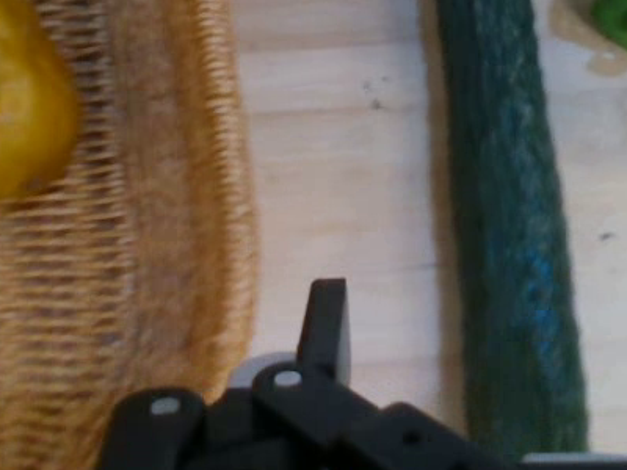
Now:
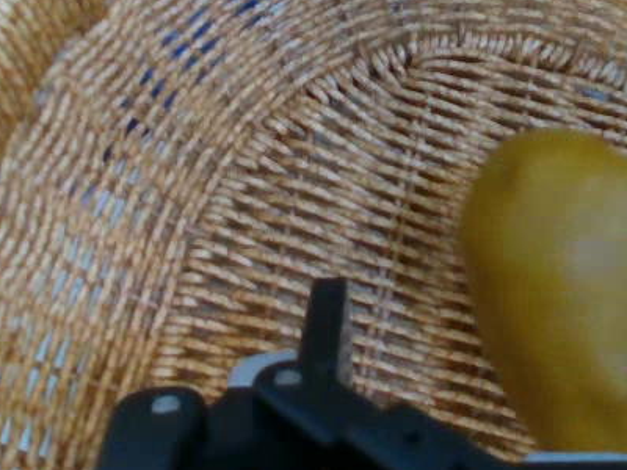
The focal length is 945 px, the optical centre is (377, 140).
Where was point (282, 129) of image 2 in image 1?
out of view
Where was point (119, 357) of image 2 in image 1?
out of view
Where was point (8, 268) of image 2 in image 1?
out of view
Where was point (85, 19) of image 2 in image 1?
out of view
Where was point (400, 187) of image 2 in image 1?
out of view
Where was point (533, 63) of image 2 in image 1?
out of view
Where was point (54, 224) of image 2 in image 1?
out of view
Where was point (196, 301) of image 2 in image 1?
out of view
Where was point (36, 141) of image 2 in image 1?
out of view
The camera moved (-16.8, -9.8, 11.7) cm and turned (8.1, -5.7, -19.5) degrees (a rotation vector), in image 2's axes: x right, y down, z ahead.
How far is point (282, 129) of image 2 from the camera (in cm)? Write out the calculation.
Match in image 1: out of view, so can't triangulate
Estimated depth ≈ 26.3 cm
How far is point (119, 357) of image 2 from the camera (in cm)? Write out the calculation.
Match in image 1: out of view, so can't triangulate
Estimated depth ≈ 23.5 cm
